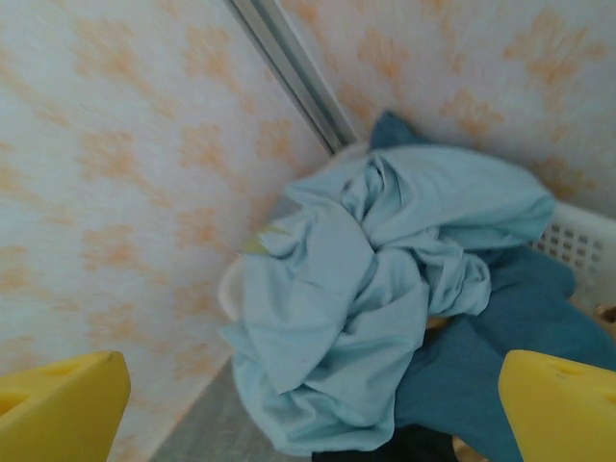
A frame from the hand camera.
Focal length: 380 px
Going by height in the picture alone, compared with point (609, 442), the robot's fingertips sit higher.
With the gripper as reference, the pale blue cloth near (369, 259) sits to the right.
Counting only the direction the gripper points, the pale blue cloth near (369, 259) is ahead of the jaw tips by 18 cm.
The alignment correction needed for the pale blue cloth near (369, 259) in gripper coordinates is 4 cm to the right and 8 cm down.
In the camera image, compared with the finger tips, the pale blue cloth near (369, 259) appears higher.
